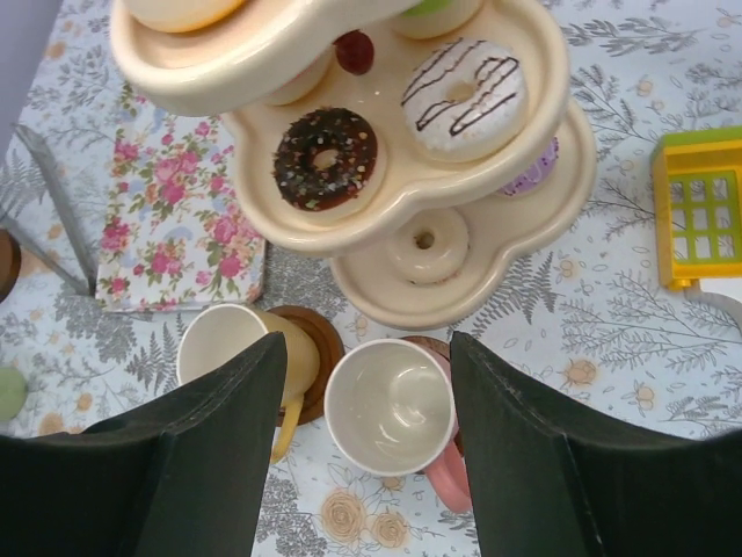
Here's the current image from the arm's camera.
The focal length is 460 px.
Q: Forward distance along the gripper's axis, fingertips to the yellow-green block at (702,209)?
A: 17.9 centimeters.
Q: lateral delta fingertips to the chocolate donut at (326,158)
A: Left: 2.6 centimeters.
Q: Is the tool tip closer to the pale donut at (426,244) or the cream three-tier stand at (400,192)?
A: The cream three-tier stand.
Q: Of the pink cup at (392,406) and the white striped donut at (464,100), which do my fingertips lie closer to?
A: The white striped donut.
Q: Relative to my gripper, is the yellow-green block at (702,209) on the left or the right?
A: Right.
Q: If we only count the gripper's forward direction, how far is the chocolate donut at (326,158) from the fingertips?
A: 14.9 centimeters.
